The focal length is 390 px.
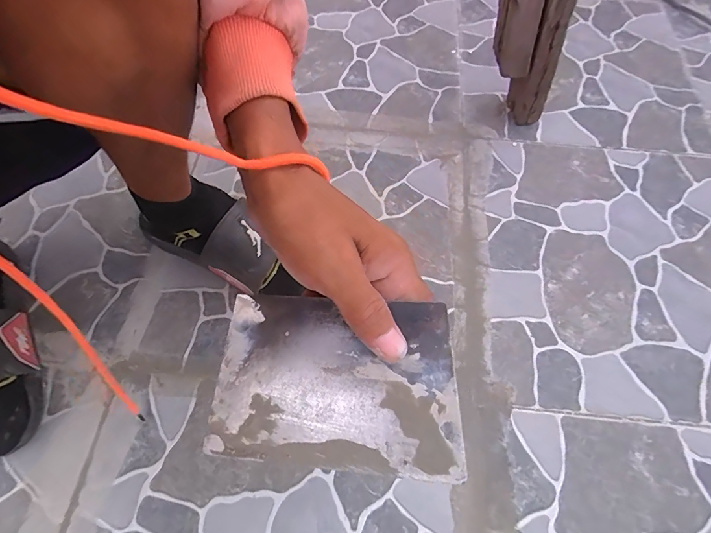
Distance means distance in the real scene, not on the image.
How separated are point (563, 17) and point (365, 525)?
590mm

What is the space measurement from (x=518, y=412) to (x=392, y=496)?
16.0cm

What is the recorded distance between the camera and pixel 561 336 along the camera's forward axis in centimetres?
46.2

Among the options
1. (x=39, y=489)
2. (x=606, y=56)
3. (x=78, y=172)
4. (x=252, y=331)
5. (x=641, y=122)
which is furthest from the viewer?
(x=606, y=56)

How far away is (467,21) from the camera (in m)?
0.70

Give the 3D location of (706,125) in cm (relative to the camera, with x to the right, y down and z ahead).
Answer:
(56.7, -22.8, 62.9)

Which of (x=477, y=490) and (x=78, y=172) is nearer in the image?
(x=477, y=490)

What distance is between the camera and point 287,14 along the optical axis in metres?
0.23

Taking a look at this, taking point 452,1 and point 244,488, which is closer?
point 244,488

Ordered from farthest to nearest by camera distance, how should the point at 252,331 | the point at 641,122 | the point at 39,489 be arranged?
the point at 641,122 > the point at 39,489 > the point at 252,331

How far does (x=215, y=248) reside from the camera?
17.28 inches

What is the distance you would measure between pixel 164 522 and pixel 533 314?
17.66 inches

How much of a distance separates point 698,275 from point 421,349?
0.50 meters

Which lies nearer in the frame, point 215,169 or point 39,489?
point 39,489

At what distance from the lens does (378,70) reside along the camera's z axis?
650mm

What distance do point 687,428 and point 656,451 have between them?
48 mm

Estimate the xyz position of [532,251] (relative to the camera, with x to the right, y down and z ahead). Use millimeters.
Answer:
(231, -19, 510)

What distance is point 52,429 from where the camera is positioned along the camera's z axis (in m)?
0.41

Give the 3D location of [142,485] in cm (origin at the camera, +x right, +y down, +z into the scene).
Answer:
(-20.9, 21.5, 38.3)

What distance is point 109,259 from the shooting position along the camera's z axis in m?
0.49

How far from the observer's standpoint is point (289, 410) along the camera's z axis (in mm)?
214

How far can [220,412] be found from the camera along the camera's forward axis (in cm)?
21.8

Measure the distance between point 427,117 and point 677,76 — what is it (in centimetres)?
44.4
